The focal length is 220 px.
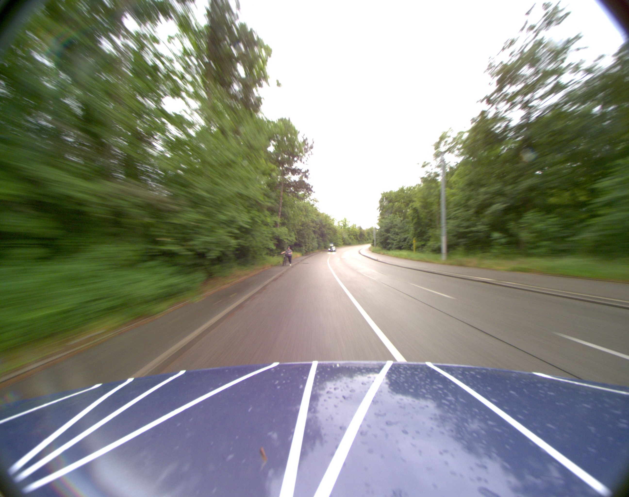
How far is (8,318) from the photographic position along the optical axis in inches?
117

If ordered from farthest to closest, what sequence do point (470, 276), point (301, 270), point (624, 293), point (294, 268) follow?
point (294, 268) → point (301, 270) → point (470, 276) → point (624, 293)

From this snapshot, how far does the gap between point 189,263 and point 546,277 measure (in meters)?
13.9

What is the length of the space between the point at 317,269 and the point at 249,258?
17.0ft

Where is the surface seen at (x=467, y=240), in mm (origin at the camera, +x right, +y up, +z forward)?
(12036, 806, 17528)

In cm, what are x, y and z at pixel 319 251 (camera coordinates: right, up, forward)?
(87, -18, 5017)

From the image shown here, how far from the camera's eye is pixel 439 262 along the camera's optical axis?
18275mm

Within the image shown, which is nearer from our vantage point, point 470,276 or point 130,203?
point 130,203

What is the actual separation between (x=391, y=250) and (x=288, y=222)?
17.3 meters

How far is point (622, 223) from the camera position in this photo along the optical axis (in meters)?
8.38

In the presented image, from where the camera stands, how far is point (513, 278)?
9.70 m

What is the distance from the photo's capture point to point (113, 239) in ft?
20.7

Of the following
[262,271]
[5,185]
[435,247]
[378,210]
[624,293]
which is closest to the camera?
[5,185]

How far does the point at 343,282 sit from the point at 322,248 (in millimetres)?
53310

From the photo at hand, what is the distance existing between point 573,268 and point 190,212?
15.0 meters

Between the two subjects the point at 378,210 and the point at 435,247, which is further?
the point at 378,210

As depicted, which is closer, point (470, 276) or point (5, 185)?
point (5, 185)

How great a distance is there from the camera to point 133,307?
4319 millimetres

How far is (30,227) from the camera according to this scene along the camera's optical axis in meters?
5.16

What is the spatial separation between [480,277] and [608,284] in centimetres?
370

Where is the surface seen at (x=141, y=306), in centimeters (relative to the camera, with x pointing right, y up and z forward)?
(-351, -113, 445)

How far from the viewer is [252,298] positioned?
23.4 ft

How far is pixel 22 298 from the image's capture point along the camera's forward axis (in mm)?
3415
